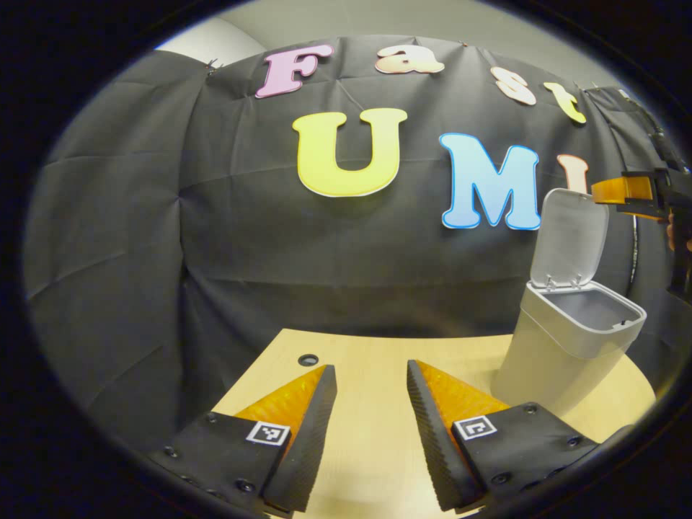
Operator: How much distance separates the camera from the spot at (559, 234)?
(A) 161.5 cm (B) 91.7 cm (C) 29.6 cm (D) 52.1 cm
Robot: C
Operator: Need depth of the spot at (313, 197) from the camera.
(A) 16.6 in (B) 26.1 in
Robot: B
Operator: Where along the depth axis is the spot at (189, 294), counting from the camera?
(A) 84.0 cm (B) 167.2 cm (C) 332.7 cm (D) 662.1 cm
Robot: A
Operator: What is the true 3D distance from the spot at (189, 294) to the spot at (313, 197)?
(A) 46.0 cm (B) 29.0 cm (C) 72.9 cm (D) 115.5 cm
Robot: C
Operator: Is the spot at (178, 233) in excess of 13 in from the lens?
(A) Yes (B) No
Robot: A
